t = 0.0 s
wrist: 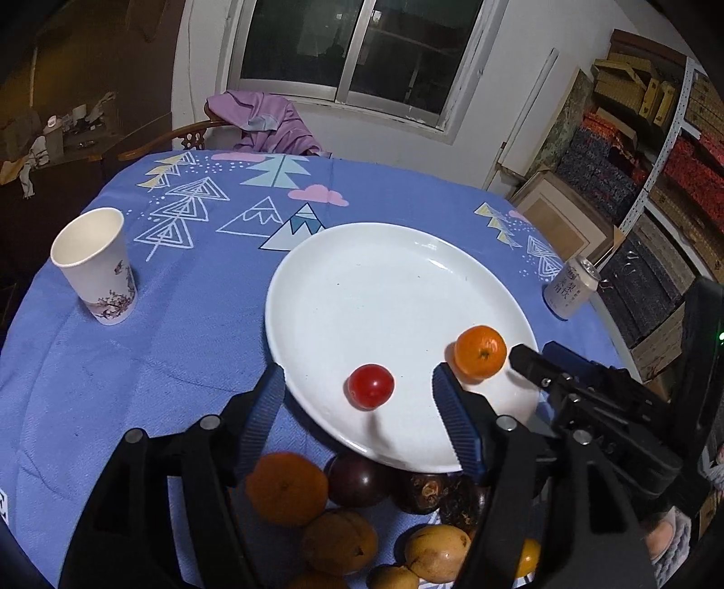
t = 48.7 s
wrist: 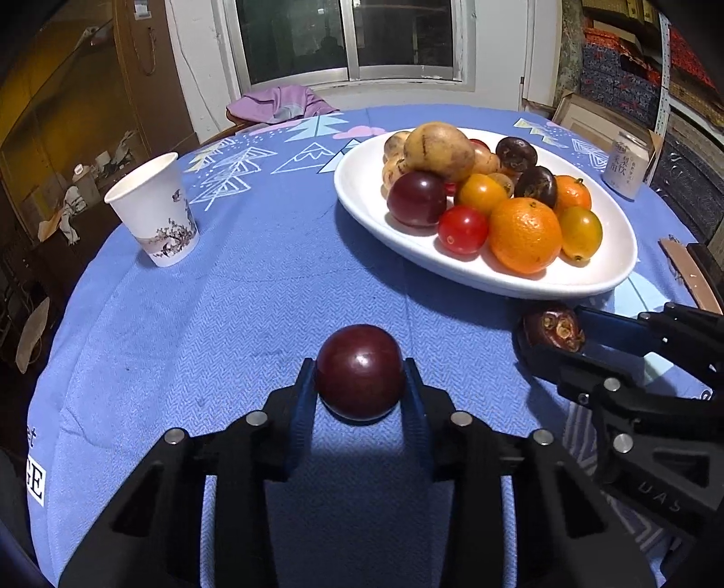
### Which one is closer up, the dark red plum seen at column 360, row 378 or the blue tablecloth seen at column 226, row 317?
The dark red plum.

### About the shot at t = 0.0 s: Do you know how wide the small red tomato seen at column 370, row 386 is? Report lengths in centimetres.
3.4 cm.

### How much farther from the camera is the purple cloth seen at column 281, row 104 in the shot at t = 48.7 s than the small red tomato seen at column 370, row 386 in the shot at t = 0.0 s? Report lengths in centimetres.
63.2 cm.

